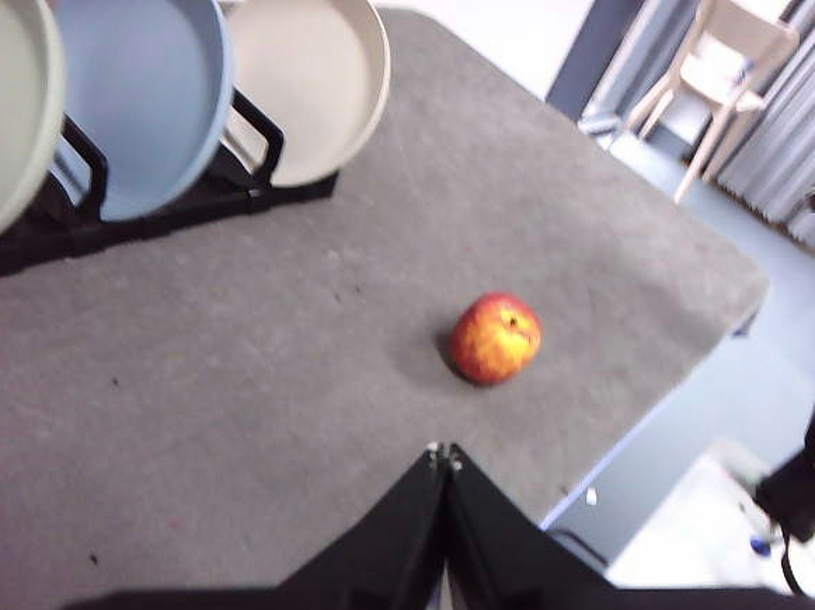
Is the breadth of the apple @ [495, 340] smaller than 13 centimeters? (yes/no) Yes
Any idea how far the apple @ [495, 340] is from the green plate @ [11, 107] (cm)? 36.4 centimeters
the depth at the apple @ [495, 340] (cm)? 51.1 centimeters
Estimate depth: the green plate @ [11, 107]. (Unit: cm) 40.4 centimeters
